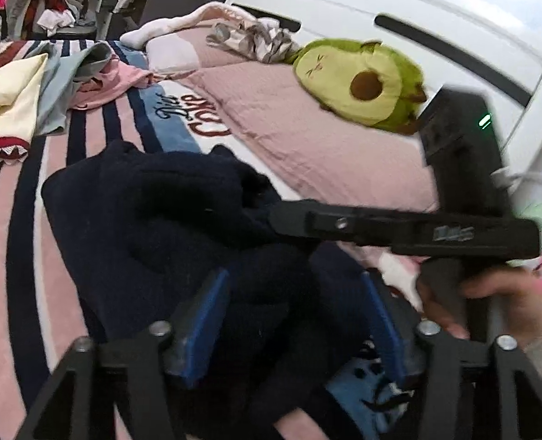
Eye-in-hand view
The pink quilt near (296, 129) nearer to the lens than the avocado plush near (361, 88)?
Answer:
Yes.
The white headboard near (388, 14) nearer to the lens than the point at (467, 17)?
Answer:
No.
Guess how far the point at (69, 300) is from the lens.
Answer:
Approximately 18.4 cm.
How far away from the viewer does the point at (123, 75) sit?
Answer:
Estimated at 53.0 cm.
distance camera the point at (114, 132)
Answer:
Close to 40.8 cm.
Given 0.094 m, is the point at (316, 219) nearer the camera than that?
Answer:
No.
